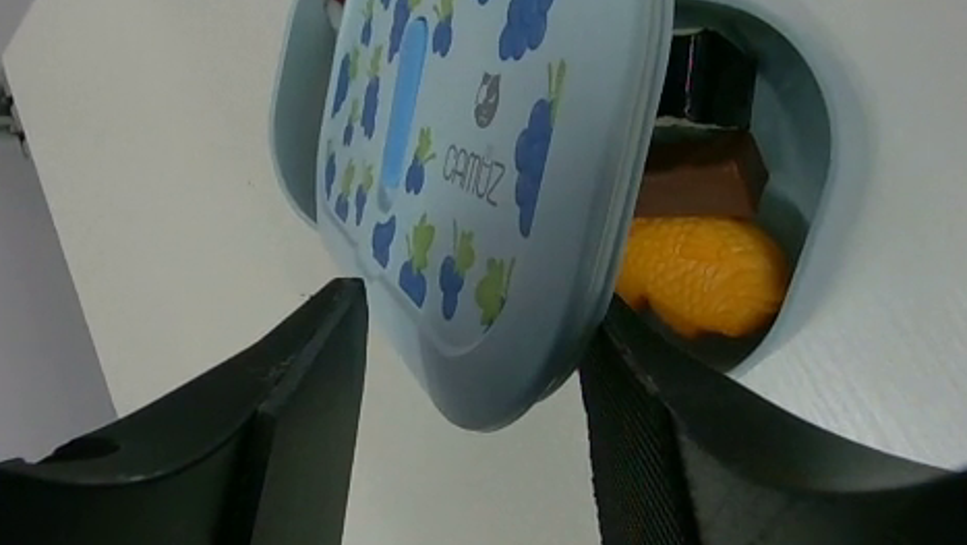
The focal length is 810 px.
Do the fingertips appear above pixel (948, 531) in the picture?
yes
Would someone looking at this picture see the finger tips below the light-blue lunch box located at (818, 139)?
yes
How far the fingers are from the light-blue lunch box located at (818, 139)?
~118 mm
